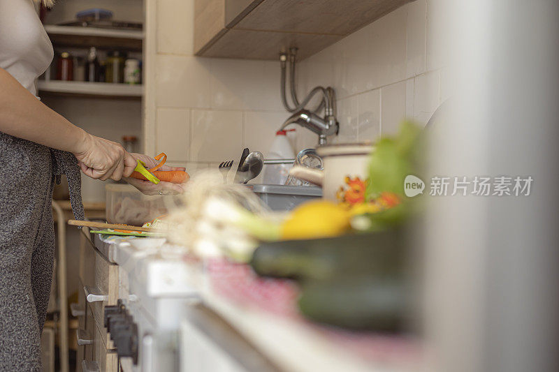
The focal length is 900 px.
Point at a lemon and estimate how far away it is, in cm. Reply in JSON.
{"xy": [316, 220], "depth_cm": 132.7}
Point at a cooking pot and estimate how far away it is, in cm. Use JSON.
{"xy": [339, 172], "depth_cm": 155.7}
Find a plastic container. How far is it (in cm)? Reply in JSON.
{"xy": [135, 204], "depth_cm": 247.1}
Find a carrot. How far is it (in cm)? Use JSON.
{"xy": [165, 176], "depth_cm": 251.2}
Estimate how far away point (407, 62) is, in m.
2.732
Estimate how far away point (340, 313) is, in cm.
112.6
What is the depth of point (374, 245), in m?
1.146
